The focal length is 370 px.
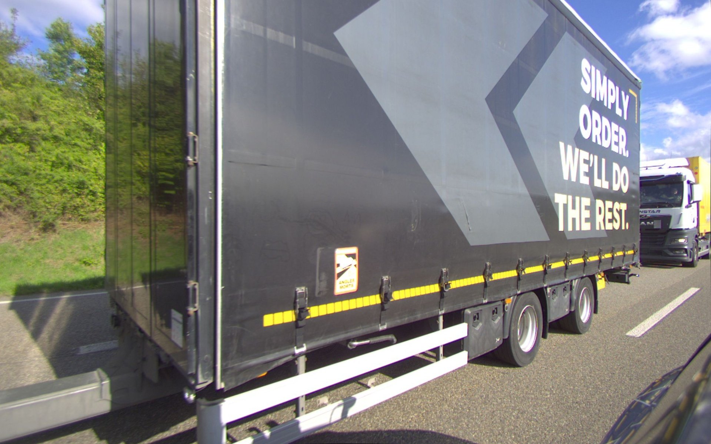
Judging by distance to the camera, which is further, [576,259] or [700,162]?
[700,162]

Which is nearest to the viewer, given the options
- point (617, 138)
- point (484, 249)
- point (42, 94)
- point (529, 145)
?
point (42, 94)

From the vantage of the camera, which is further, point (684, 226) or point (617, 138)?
point (684, 226)

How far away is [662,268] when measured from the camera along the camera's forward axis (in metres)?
12.2

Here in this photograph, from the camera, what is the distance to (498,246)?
311 cm

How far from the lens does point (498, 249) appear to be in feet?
10.4

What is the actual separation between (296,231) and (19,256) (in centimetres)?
112

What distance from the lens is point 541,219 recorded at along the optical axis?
375 cm

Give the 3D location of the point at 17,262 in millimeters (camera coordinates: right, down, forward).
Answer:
(-1410, 183, 1555)

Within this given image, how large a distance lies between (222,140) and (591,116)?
5058 mm

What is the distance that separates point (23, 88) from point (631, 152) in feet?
24.4

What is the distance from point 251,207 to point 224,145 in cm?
28

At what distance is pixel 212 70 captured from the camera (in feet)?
5.11

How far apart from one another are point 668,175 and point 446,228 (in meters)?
14.9

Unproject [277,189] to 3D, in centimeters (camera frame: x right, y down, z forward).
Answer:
(-37, -13, 186)

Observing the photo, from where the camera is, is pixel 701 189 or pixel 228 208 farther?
pixel 701 189

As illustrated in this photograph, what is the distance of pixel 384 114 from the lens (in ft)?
7.45

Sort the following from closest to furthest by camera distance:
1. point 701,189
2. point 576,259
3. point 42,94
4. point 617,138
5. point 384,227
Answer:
1. point 42,94
2. point 384,227
3. point 576,259
4. point 617,138
5. point 701,189

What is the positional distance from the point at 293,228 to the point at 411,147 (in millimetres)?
1062

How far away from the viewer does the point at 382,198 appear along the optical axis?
222cm

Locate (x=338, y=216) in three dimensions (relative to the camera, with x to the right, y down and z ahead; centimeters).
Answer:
(-7, -1, 202)

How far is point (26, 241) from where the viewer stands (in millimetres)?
1464

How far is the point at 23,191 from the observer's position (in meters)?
1.33
